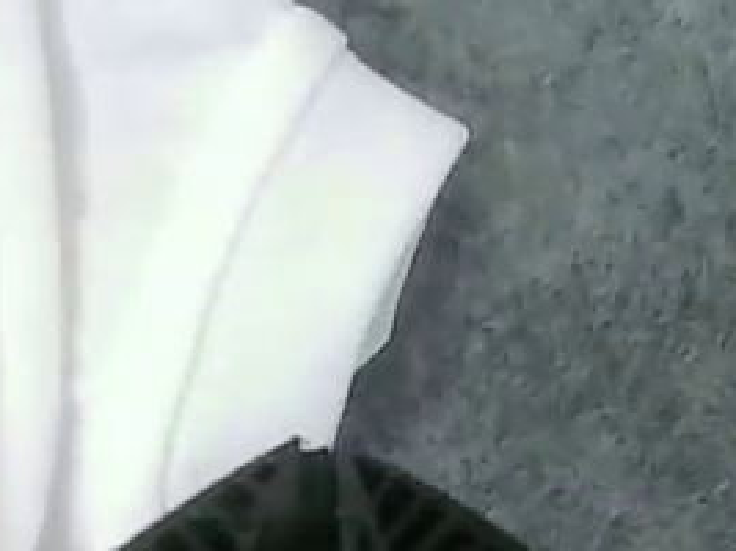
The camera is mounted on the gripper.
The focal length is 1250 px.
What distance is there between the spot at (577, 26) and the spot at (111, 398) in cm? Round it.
8 centimeters
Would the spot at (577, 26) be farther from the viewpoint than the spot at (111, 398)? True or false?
True
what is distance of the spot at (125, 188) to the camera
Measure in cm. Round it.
14 centimeters
